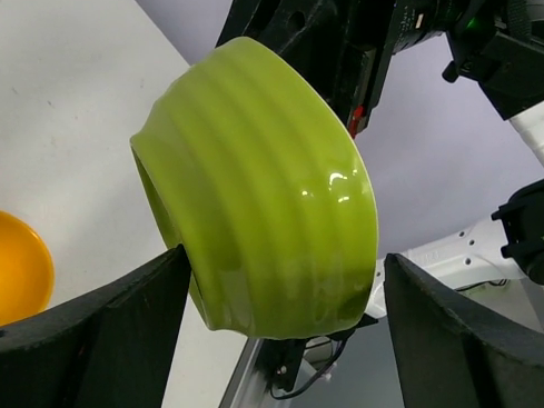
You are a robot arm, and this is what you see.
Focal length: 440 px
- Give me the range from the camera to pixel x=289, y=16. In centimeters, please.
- Roughly 17.2 centimetres.
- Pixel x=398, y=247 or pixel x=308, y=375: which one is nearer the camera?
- Pixel x=308, y=375.
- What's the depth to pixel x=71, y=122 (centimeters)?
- Roughly 51.9 centimetres.
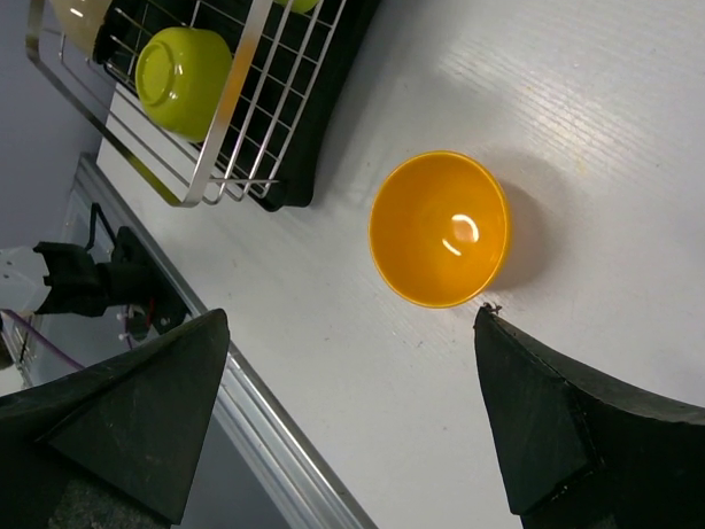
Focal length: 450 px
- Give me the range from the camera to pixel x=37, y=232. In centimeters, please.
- Roughly 83.0 centimetres.
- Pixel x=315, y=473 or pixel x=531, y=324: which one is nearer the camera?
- Pixel x=531, y=324.
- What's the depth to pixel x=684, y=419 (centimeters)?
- Roughly 5.9 centimetres.
